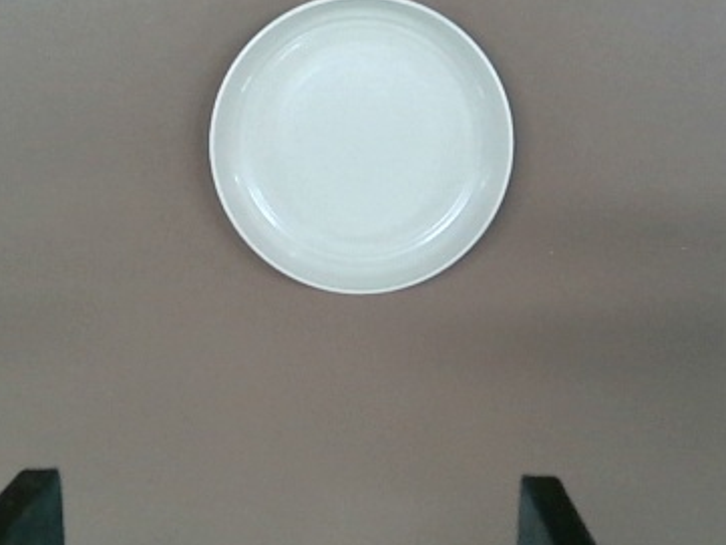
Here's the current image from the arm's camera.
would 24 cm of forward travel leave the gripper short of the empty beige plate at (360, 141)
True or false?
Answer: true
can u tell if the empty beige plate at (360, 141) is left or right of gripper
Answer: right
